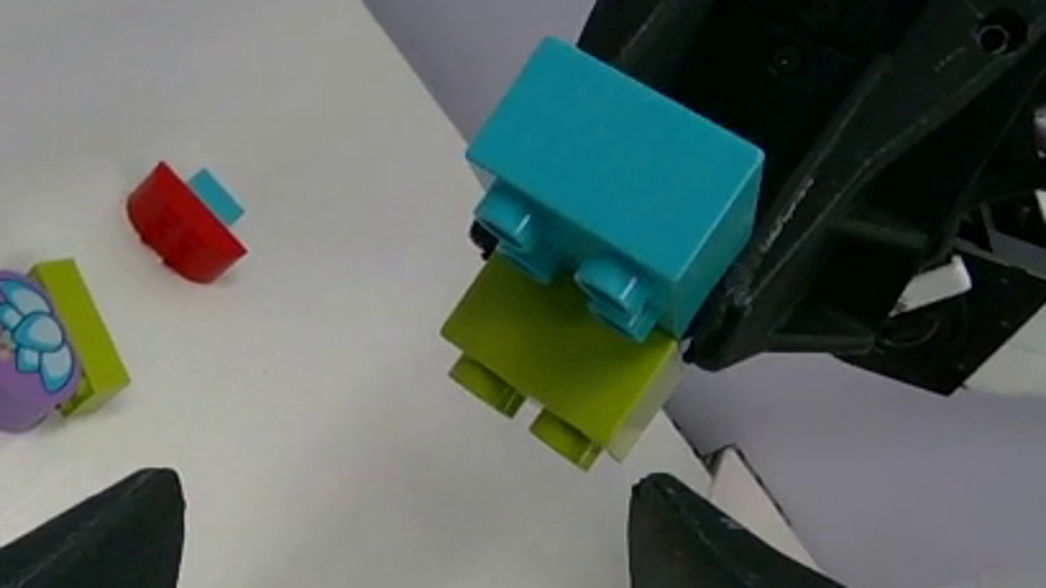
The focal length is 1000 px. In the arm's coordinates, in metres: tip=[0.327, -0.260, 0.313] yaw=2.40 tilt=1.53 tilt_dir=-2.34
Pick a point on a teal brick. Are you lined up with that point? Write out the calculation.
Teal brick: at (617, 185)
Where the gripper would land if lowered vertically: (397, 491)
Offset right in the image ~ -0.014 m, ignoring height (the point only appears right of the landing spot because of the viewpoint)
Offset up in the image ~ 0.011 m
Image right, in the arm's axes = (cos(yaw), sin(yaw)) = (cos(2.40), sin(2.40)) = (-0.737, 0.675)
Image up, in the arm's axes = (-sin(yaw), cos(yaw)) = (-0.675, -0.737)
Move = offset right * image right + offset up * image up = -0.014 * (-0.737, 0.675) + 0.011 * (-0.675, -0.737) = (0.003, -0.018) m
New position = tip + move = (0.327, -0.260) + (0.003, -0.018) = (0.330, -0.278) m
Length of the move = sqrt(0.003**2 + (-0.018)**2) = 0.018 m
Lined up (within 0.02 m)? 0.018 < 0.02, so yes
